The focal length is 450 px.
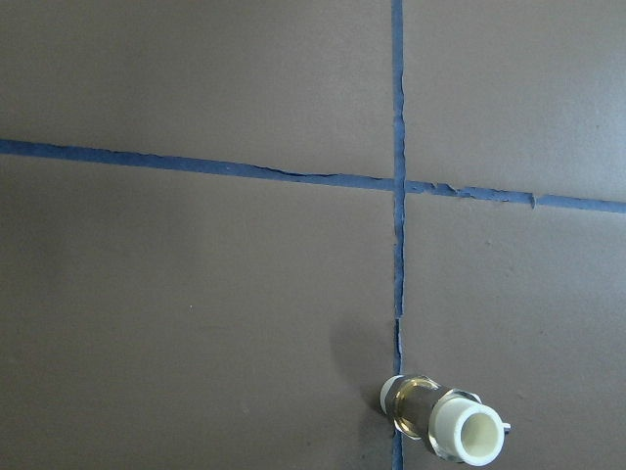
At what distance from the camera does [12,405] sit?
0.914 feet

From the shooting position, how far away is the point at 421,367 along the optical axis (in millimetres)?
350

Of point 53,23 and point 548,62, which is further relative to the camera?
point 548,62

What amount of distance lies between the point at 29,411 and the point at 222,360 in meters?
0.120

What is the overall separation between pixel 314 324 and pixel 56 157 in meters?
0.210

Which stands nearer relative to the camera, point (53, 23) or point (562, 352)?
point (53, 23)

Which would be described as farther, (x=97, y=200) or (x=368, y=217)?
(x=368, y=217)

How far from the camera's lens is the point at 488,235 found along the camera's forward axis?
379 millimetres

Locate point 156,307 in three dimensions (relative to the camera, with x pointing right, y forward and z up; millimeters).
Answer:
(-106, 307, -47)

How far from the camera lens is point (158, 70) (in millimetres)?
327

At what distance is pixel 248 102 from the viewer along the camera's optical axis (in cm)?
34.1

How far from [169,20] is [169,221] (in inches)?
5.89

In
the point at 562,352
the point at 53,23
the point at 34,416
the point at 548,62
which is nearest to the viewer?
the point at 34,416

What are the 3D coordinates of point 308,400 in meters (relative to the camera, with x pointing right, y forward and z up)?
(-0.003, 0.325, -0.116)

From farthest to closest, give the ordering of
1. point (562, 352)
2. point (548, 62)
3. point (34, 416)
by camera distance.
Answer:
point (548, 62)
point (562, 352)
point (34, 416)

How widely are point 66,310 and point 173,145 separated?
0.431ft

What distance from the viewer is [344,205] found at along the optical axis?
1.148 feet

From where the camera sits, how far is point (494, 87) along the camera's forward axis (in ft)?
1.308

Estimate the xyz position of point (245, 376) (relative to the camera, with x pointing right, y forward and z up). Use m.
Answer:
(-0.048, 0.316, -0.096)

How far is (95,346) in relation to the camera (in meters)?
0.295

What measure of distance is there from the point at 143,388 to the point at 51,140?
0.576 ft

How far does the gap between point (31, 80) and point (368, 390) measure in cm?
31.9

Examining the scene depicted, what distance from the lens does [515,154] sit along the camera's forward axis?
396mm
